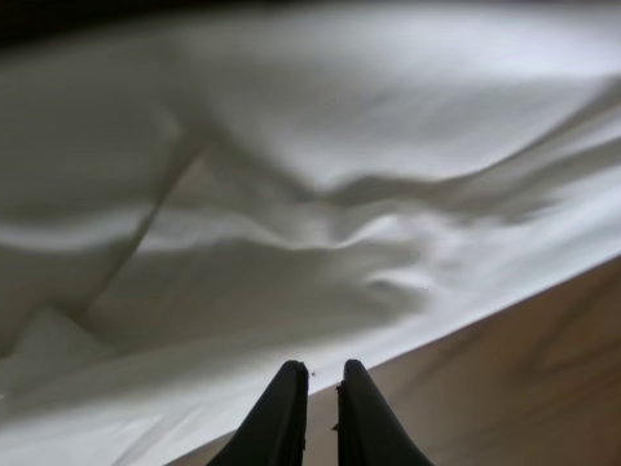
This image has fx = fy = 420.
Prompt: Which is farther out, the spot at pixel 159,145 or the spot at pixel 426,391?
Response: the spot at pixel 426,391

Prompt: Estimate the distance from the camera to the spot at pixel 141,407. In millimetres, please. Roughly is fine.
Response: about 170mm

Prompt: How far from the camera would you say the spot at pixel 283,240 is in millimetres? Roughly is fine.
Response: about 163mm

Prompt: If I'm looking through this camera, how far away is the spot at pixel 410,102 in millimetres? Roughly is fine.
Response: about 159mm

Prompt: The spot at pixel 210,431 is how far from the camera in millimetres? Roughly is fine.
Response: about 182mm

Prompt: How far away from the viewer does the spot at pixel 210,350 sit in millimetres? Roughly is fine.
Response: about 170mm

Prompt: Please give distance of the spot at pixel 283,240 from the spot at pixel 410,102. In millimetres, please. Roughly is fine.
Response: about 71mm

